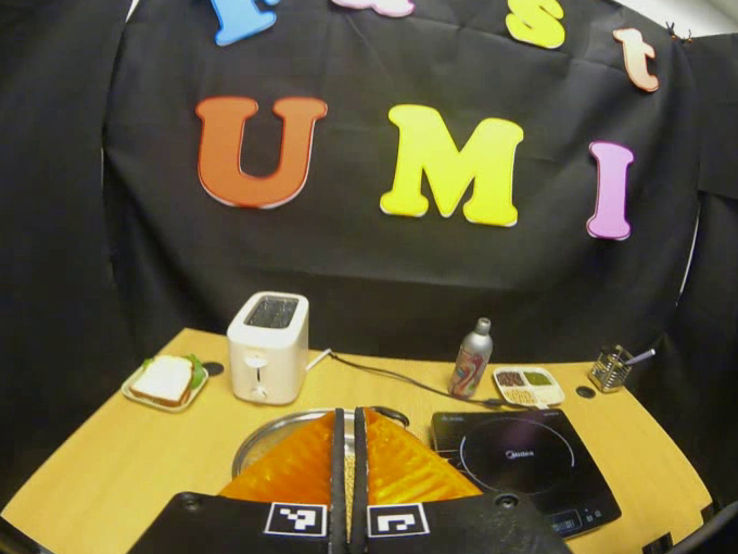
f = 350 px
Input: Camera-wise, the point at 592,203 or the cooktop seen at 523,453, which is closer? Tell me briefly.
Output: Going with the cooktop seen at 523,453.
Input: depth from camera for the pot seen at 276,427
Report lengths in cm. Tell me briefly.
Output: Roughly 45.2 centimeters from the viewpoint.
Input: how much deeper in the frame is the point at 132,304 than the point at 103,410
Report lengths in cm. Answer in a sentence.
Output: The point at 132,304 sits 33.4 centimeters further back.
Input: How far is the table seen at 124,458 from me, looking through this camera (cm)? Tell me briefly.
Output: 34.7 centimeters, roughly.
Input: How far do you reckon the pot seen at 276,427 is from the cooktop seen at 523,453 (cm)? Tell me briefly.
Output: Around 36.6 centimeters, point to point.
